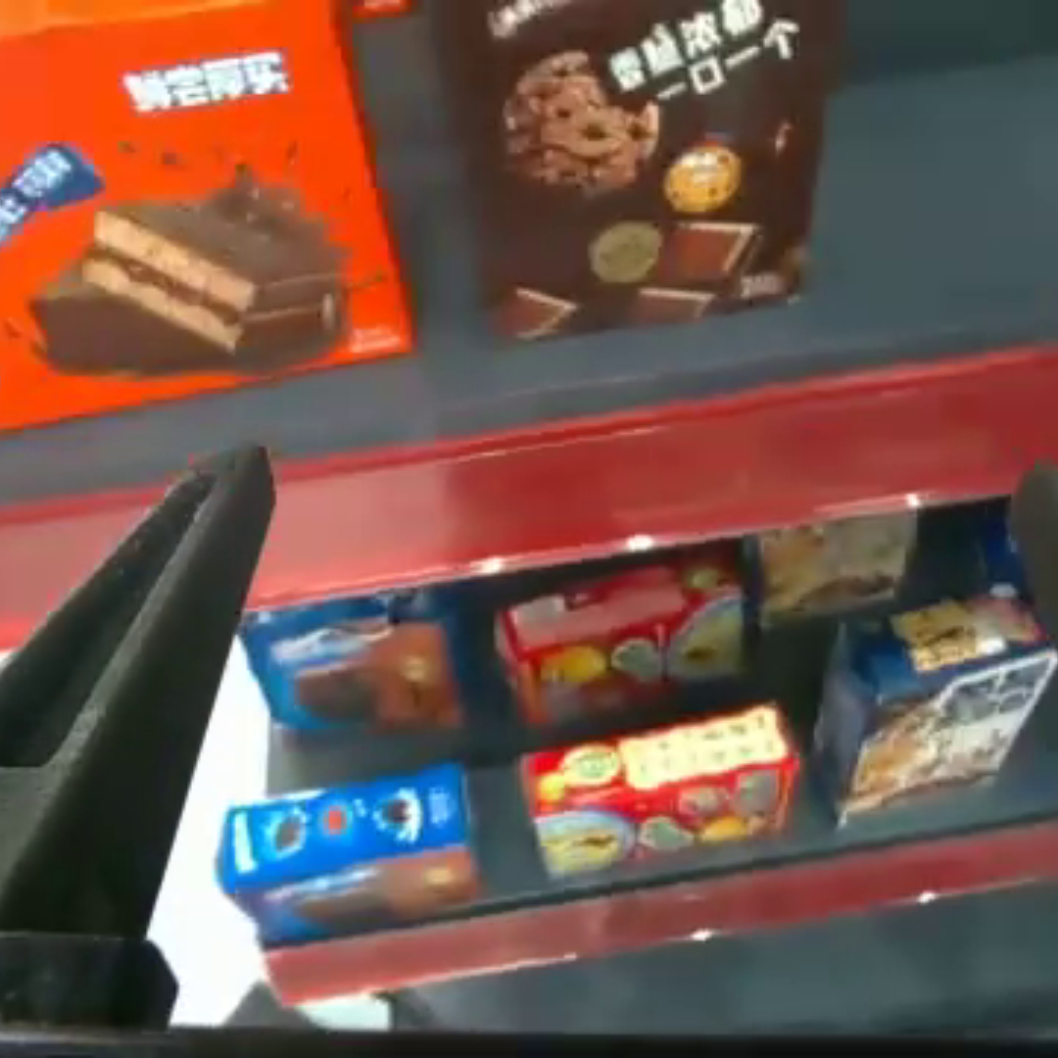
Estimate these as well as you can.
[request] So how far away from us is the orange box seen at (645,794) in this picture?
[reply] The distance from the camera to the orange box seen at (645,794) is 0.521 m.
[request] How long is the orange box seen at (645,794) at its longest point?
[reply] The actual length of the orange box seen at (645,794) is close to 0.144 m.
